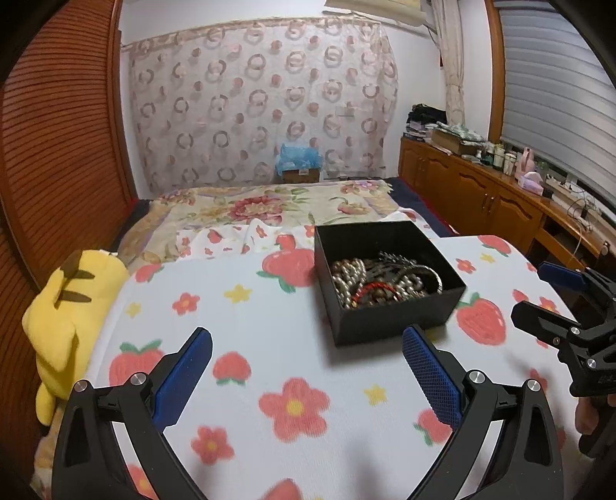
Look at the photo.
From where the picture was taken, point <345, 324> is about 0.6 feet away.
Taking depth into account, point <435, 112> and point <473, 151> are 1.9 feet apart.
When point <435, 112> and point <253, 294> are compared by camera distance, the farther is point <435, 112>.
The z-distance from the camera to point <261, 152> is 6.0 feet.
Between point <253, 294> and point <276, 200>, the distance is 3.1 feet.
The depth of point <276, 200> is 3.8 feet.
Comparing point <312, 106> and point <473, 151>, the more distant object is point <312, 106>.
